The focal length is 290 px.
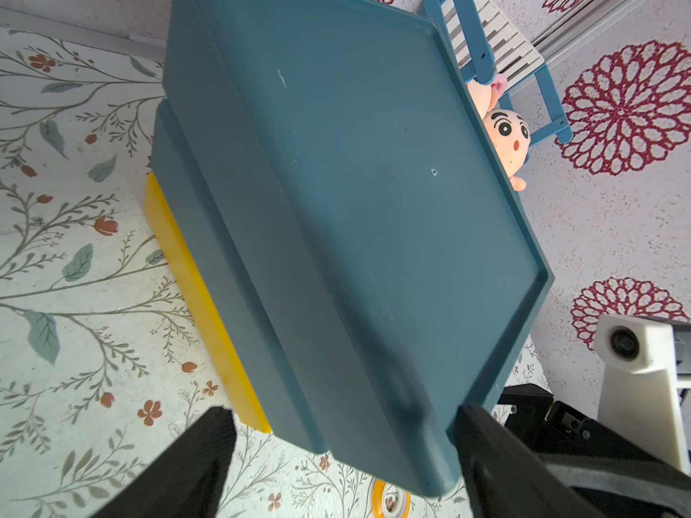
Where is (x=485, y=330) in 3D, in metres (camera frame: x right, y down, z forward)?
(0.072, 0.034, 0.149)

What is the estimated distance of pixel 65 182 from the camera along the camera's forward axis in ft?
0.80

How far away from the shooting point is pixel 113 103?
0.917 feet

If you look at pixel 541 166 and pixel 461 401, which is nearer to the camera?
pixel 461 401

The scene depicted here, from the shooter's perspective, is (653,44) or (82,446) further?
(653,44)

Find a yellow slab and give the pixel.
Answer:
(208, 314)

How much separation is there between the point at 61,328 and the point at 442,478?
0.27 meters

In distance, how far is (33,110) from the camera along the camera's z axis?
243 millimetres

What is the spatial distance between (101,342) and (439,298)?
0.836ft

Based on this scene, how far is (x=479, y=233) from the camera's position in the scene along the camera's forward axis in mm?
173

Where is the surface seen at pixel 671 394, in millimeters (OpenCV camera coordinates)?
(195, 76, 169)

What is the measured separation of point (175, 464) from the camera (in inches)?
2.67

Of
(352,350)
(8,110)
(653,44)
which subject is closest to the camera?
(352,350)

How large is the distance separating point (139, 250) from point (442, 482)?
279mm

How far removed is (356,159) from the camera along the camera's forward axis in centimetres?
12.4

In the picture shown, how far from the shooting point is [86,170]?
0.25 metres

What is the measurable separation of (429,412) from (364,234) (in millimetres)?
67

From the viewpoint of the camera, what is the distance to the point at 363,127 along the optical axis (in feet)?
0.44
